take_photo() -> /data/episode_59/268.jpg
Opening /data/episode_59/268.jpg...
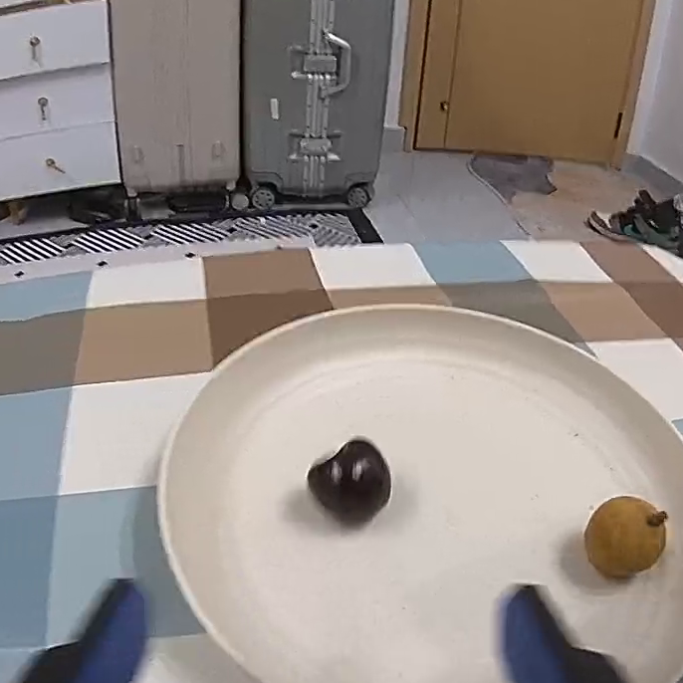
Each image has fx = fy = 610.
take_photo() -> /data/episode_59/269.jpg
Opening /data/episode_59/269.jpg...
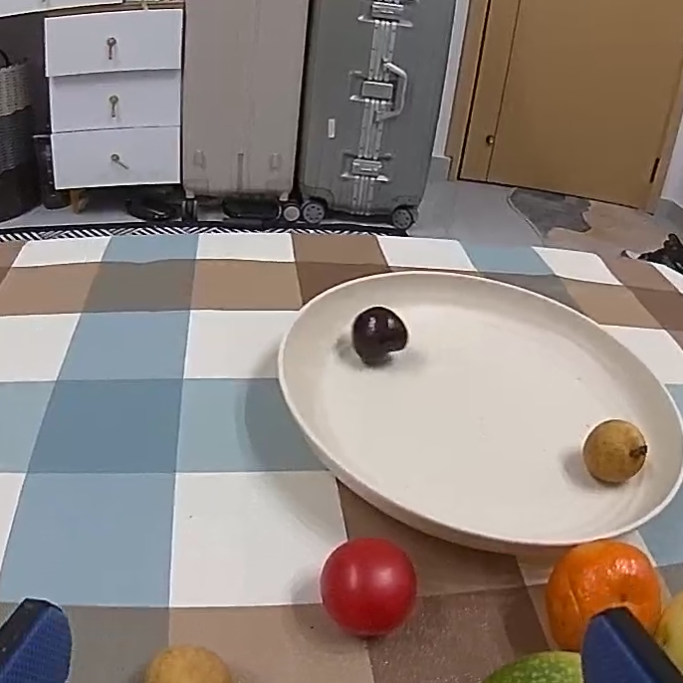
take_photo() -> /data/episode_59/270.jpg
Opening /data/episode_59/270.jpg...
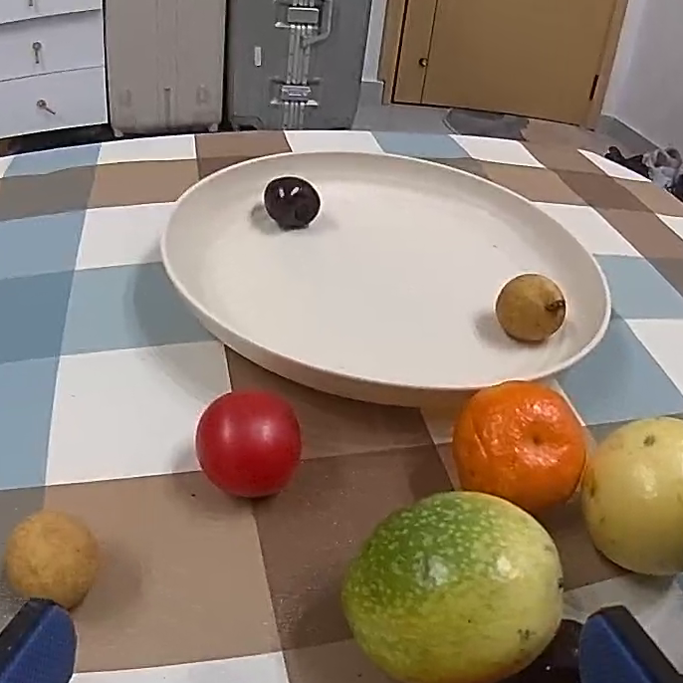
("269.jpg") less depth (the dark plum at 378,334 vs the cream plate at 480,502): The cream plate
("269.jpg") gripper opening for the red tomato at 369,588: 3 centimetres
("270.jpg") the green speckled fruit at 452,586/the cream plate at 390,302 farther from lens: The cream plate
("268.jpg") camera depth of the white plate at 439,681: 17 centimetres
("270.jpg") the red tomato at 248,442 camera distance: 17 centimetres
